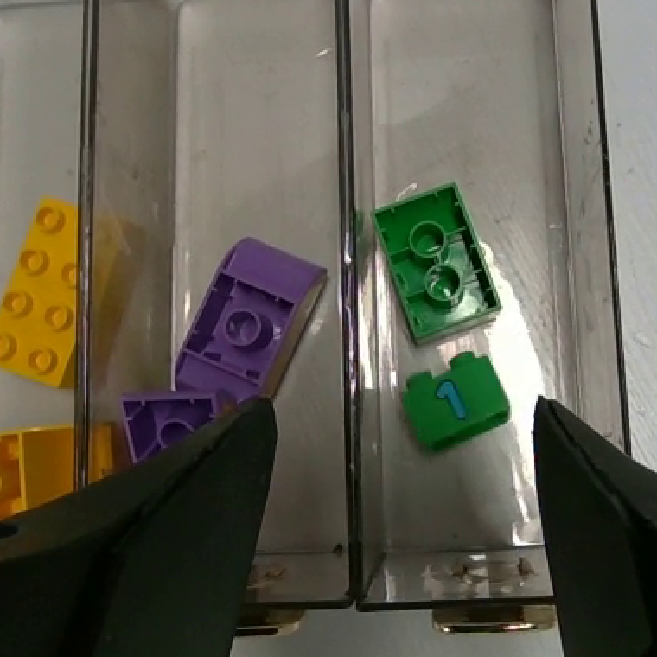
In pixel coordinates, is x of the purple lego near x=263, y=294 minus x of the green lego near x=427, y=236 positive or negative?
[A] negative
[B] positive

A

Of the purple lego near x=263, y=294 and the green lego near x=427, y=236, how many sit further left in the photo than the green lego near x=427, y=236: one or none?
[A] one
[B] none

A

